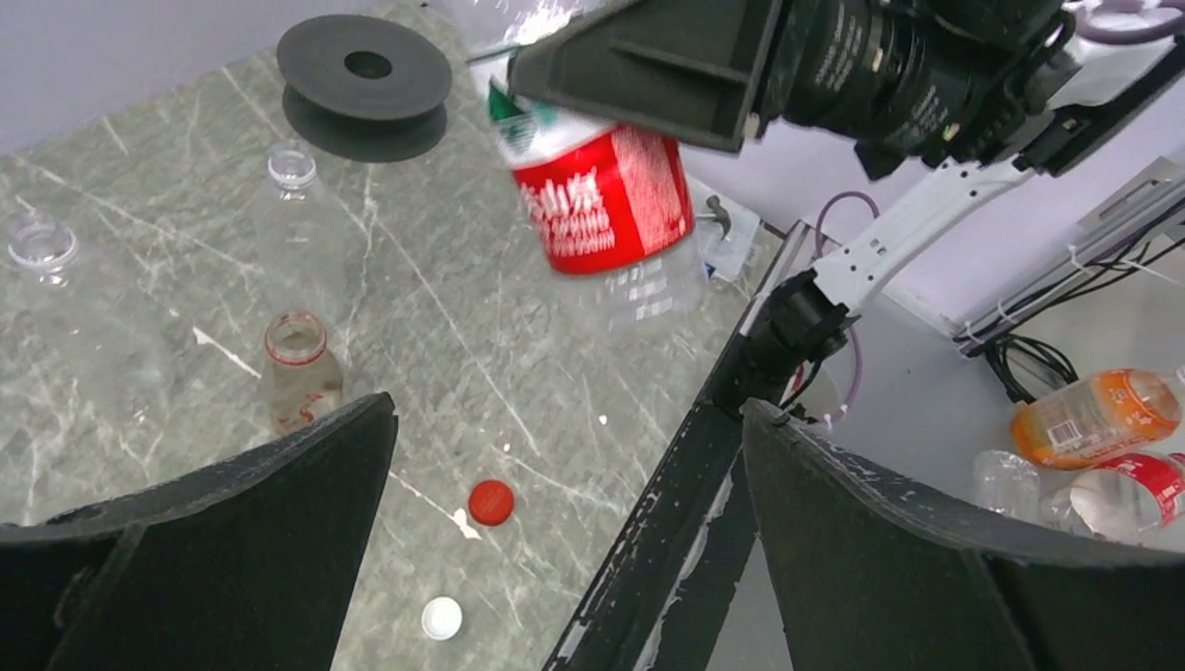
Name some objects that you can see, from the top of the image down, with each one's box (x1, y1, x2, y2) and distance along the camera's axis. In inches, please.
1. clear plastic bottle: [430, 0, 707, 334]; 9.0 in
2. black plastic spool: [277, 15, 453, 164]; 27.3 in
3. clear plastic bottle: [250, 140, 352, 324]; 18.4 in
4. clear plastic bottle: [7, 212, 173, 428]; 14.8 in
5. clear plastic bottle: [264, 312, 344, 435]; 18.1 in
6. orange plastic bottle: [1012, 368, 1185, 470]; 27.3 in
7. clear plastic bottle: [974, 450, 1041, 523]; 27.3 in
8. clear plastic bottle: [1041, 453, 1185, 542]; 27.8 in
9. red bottle cap: [468, 479, 514, 527]; 21.1 in
10. white bottle cap: [421, 597, 463, 642]; 18.6 in

